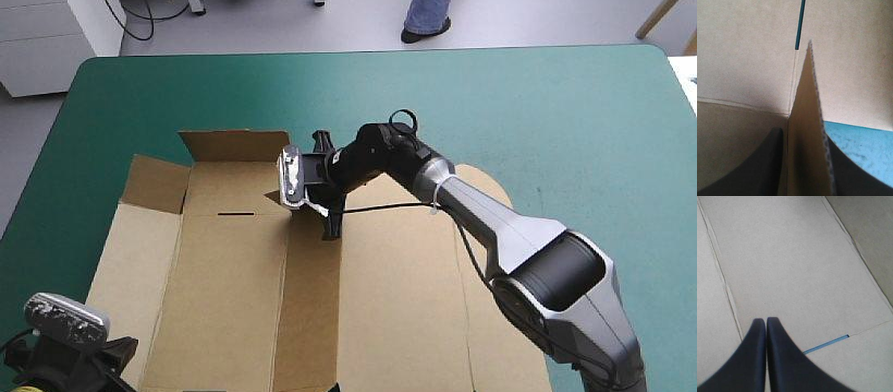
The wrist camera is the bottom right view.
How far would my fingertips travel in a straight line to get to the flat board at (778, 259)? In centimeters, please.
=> 19.4 centimetres.
